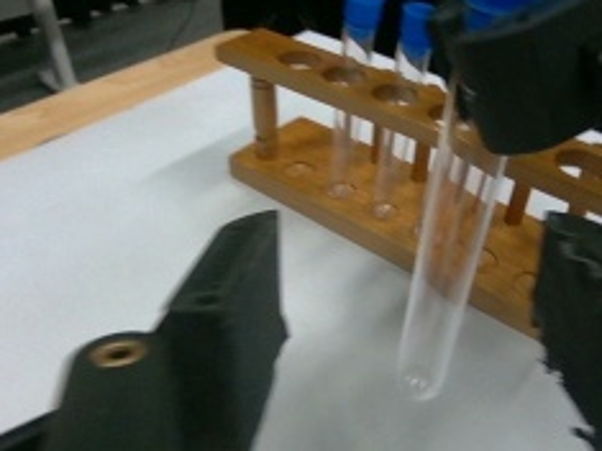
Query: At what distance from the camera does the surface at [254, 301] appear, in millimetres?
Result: Approx. 86 millimetres.
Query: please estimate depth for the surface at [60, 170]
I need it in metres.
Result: Approx. 0.366 metres.
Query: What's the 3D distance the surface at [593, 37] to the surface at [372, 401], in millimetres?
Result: Approx. 180 millimetres.
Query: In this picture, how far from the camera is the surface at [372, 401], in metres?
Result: Approx. 0.231 metres.
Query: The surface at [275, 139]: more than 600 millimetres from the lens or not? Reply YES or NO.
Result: NO.
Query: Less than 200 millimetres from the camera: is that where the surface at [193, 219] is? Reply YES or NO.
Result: NO.
